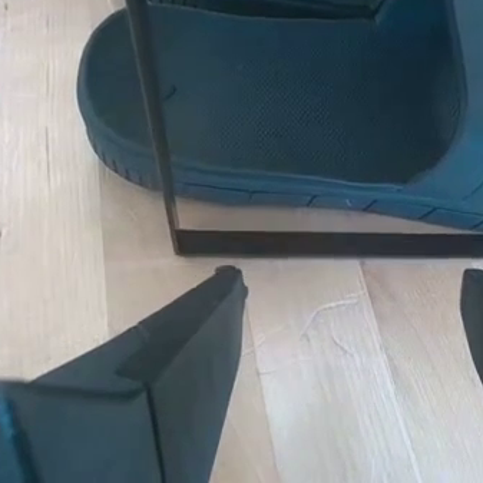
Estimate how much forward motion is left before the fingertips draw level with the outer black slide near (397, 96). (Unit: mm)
119
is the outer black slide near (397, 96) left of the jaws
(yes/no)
No.
